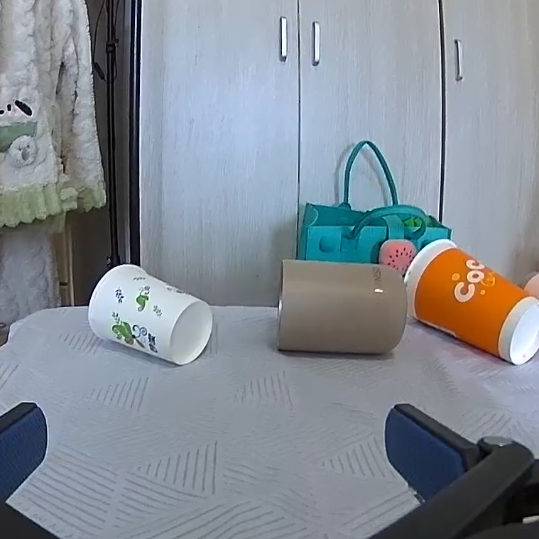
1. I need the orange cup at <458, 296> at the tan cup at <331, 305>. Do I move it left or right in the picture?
Left
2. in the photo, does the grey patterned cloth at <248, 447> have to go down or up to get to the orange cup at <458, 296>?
Up
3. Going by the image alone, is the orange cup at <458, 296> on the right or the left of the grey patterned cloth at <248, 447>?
Right
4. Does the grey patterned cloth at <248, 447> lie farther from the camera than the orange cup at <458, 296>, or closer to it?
Closer
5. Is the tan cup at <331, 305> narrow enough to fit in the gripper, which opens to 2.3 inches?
No
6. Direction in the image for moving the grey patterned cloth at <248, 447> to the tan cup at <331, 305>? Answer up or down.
Up
